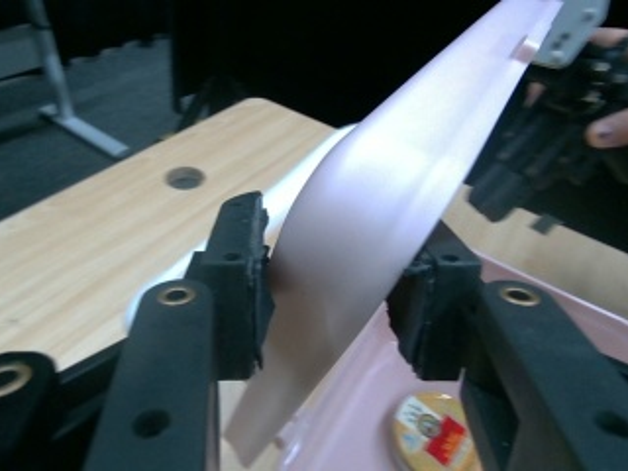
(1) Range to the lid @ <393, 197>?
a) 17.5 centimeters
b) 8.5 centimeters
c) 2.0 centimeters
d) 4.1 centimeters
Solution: b) 8.5 centimeters
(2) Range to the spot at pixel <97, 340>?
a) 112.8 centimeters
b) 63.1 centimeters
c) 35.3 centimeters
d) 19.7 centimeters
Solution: c) 35.3 centimeters
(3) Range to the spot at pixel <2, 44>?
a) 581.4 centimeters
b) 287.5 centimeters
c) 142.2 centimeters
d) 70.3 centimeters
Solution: c) 142.2 centimeters
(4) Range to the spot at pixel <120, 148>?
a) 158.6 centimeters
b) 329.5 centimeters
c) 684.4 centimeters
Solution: a) 158.6 centimeters
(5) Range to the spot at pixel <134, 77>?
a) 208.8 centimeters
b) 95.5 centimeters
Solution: a) 208.8 centimeters
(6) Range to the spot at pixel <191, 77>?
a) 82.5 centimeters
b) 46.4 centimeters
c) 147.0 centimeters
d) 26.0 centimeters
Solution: c) 147.0 centimeters
